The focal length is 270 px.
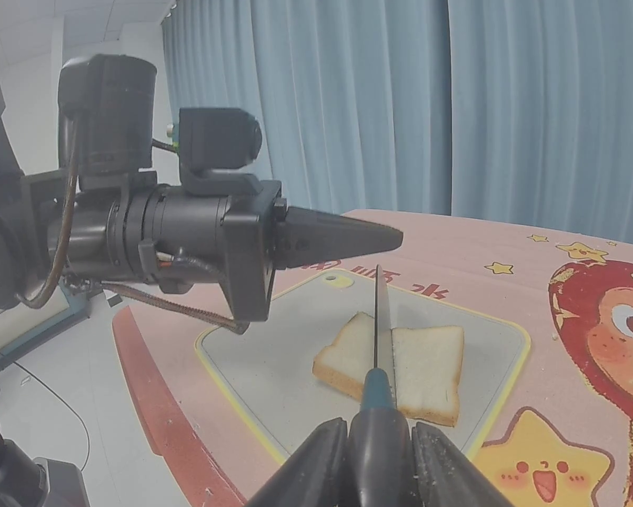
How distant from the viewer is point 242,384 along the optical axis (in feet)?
0.649

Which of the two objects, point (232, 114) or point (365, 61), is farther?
point (365, 61)

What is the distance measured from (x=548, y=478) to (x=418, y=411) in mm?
82

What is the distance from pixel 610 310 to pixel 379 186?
1146mm

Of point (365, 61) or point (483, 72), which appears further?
point (365, 61)

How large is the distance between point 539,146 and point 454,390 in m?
1.004

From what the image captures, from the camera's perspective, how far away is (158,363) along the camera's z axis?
24.5 cm

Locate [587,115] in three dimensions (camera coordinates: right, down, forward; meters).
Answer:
(0.805, -0.477, 0.544)

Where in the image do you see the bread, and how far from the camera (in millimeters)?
(420, 374), 154 millimeters

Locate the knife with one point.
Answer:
[382,327]

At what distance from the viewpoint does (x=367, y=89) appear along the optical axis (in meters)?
1.118

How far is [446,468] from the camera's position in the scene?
2.07 inches

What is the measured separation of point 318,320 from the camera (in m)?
0.260

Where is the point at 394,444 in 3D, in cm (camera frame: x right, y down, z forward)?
(2.2, 5.9, 7.0)

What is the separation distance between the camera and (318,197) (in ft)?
5.222

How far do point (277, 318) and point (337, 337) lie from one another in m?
0.091

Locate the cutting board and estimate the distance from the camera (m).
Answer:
[255, 377], 0.203 m

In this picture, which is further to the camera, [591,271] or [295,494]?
[591,271]

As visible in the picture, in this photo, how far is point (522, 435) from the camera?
0.339 ft

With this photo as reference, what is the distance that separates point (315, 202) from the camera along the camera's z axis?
1629 mm
